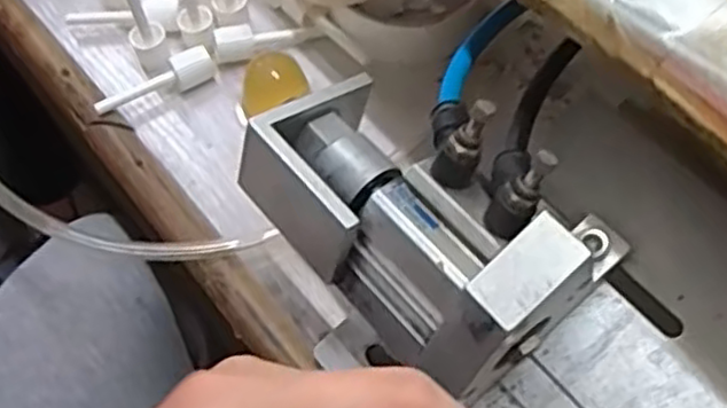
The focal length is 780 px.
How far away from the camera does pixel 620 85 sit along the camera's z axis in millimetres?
345

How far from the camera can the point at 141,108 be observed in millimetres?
416

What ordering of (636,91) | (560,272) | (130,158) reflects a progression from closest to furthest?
(560,272)
(636,91)
(130,158)

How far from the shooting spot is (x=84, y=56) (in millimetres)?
436

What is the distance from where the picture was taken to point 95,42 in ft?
1.433

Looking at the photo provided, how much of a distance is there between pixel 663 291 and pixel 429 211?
0.098 metres

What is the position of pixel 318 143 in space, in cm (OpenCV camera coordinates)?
(-1.8, -2.4, 30.6)

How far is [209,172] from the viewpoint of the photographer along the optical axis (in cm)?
39.2

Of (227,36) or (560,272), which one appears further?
(227,36)

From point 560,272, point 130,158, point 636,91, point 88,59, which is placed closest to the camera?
point 560,272

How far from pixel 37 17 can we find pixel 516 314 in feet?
1.090

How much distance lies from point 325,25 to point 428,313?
0.702 feet

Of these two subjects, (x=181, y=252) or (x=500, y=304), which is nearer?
(x=500, y=304)

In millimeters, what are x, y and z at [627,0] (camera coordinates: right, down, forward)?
(81, -63, 244)

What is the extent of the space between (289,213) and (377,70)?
0.145 metres

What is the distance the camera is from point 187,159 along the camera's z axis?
15.58 inches

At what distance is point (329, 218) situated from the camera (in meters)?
0.277

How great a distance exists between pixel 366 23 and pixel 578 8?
0.178 meters

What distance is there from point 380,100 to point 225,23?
0.308 ft

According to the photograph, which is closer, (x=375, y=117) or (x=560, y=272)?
(x=560, y=272)

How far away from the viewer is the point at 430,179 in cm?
27.2

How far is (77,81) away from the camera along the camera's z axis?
41.3cm

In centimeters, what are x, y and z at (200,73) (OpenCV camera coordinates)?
(-8.7, -7.0, 41.4)
